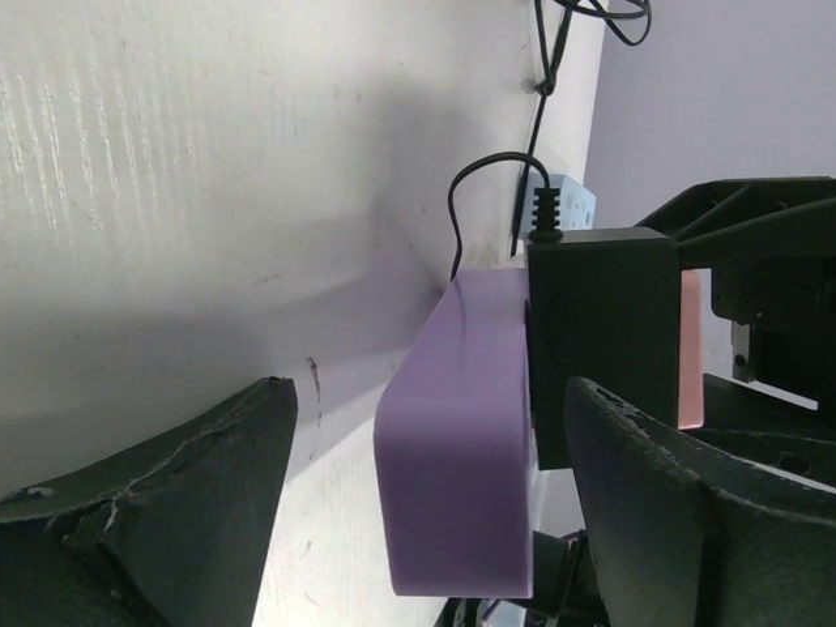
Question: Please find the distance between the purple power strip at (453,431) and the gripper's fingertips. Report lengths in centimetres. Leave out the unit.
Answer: 3.2

